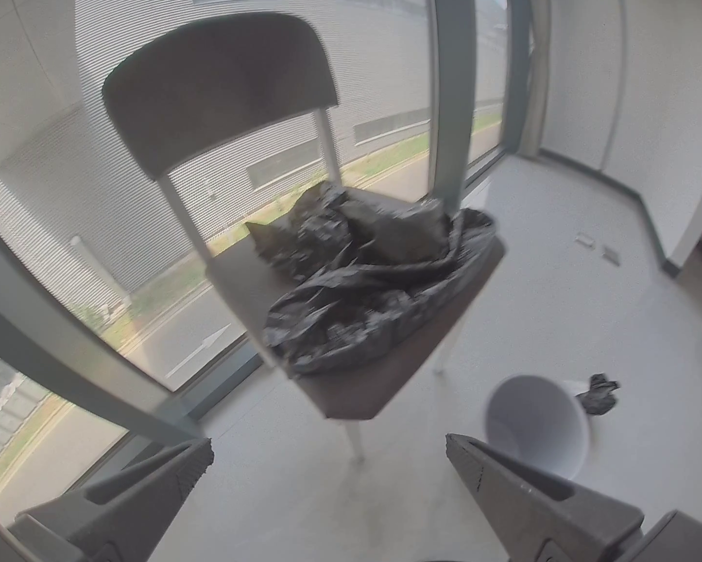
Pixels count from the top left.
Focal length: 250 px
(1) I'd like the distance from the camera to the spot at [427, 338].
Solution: 26.0 cm.
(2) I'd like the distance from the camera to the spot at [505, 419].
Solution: 51.9 cm.
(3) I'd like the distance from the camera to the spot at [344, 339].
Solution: 22.4 cm.
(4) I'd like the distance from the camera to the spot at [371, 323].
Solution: 23.7 cm.
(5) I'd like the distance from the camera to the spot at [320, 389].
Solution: 22.4 cm.
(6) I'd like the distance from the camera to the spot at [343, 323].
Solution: 23.8 cm.
